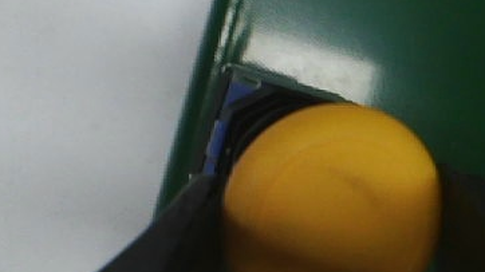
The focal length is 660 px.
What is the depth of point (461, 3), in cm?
23.1
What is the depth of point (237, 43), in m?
0.216
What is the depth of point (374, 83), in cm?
22.6
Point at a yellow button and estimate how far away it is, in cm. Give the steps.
Location: (332, 196)
Opposite edges: (224, 215), (438, 215)
Apparent size = 438 - 224 = 214 px
Physical size ≈ 3.8 cm
Depth = focal length × physical size / apparent size = 660 × 3.8 / 214 = 11.7 cm
